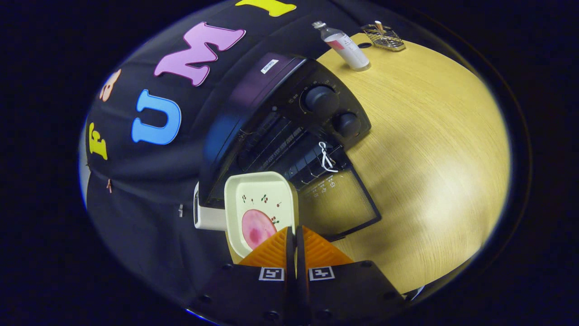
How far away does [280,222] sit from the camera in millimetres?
157

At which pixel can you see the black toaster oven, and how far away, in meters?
(267, 95), 0.129 meters

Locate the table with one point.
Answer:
(429,136)

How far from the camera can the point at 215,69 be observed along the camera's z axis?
382 mm

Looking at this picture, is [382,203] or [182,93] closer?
[382,203]

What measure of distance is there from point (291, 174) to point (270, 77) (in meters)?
0.20

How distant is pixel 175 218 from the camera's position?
65.7 cm

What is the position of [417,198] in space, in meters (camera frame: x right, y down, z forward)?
(0.184, 0.049, 0.158)

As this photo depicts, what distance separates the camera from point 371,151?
0.23 m

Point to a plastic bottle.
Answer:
[346, 45]

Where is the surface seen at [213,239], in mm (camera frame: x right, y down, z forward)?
(-472, 476, 691)

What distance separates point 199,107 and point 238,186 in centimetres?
54.1

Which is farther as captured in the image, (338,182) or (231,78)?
(231,78)

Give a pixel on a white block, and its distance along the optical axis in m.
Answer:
(209, 217), 0.428 m

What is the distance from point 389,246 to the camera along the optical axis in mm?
165

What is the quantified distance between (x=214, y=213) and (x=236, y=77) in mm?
599

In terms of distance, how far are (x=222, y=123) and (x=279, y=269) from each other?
243mm

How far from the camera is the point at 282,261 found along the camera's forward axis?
0.08 meters

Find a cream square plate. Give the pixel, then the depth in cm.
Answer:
(262, 194), 17.8 cm

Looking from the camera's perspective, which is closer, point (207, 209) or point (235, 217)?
point (235, 217)

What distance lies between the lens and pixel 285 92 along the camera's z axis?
0.13 m

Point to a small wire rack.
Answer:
(384, 36)

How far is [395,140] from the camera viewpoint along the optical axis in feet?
0.67
